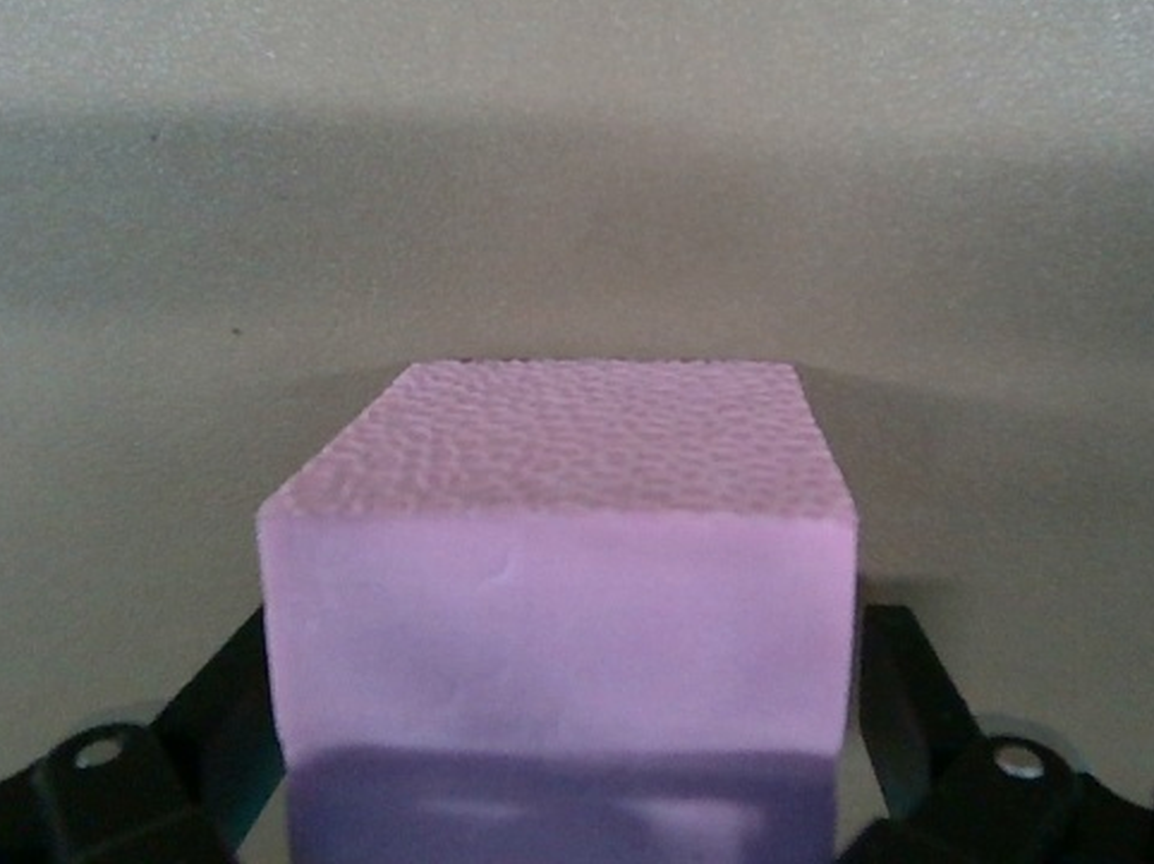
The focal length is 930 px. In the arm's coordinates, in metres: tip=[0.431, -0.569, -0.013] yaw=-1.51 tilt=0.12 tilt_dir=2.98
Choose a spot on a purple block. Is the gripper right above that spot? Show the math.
Purple block: at (559, 582)
Spot straight below the gripper: (590, 650)
Gap right in the image ≈ 0.005 m (measured parallel to the ground, though from here the point appears left of the landing spot)
Gap up in the image ≈ 0.050 m
Image right, in the arm's axes = (cos(yaw), sin(yaw)) = (cos(-1.51), sin(-1.51)) = (0.061, -0.998)
Image up, in the arm's axes = (-sin(yaw), cos(yaw)) = (0.998, 0.061)
Move = gap right × image right + gap up × image up = 0.005 × (0.061, -0.998) + 0.050 × (0.998, 0.061) = (0.050, -0.002) m
New position = tip + move = (0.431, -0.569) + (0.050, -0.002) = (0.481, -0.571) m
Distance to move = √(0.050² + (-0.002)²) = 0.050 m
Lined up (within 0.02 m)? 0.050 ≥ 0.02, so no
